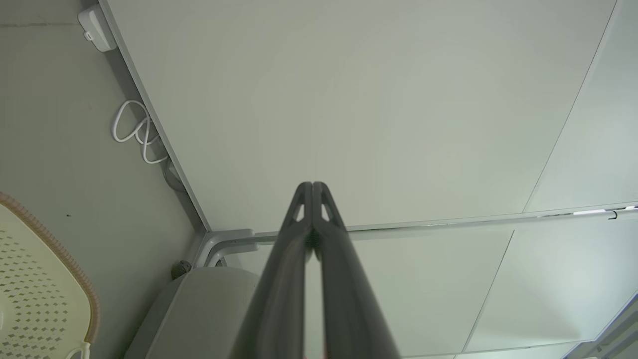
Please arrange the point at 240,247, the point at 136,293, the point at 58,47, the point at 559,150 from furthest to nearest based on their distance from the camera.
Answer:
the point at 240,247 → the point at 559,150 → the point at 136,293 → the point at 58,47

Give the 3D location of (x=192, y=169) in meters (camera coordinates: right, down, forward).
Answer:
(-0.406, -0.010, 0.775)

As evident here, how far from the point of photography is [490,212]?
2.877 ft

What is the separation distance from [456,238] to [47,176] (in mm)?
1194

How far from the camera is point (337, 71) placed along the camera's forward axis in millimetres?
618

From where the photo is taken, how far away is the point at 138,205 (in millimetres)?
679

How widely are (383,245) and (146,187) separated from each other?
0.845 metres

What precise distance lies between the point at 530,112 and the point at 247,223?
0.967 meters

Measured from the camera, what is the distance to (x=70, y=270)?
34.4cm

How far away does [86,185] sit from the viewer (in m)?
0.531

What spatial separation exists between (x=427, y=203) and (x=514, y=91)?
1.374 ft

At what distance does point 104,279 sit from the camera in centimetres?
55.0

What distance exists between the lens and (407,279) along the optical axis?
1071 mm

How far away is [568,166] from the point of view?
771mm

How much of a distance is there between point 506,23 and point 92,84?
1.001 meters

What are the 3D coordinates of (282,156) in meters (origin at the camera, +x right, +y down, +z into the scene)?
(-0.114, -0.050, 0.752)

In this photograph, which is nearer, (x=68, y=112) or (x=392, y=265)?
(x=68, y=112)

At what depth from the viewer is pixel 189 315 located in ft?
1.882

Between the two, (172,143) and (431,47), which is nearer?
(431,47)

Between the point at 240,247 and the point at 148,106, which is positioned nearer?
the point at 148,106

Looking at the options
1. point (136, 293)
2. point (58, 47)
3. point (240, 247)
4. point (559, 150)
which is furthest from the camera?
point (240, 247)

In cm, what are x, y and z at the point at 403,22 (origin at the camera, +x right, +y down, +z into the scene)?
(19.5, -34.9, 55.8)

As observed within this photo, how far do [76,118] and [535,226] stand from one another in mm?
1438
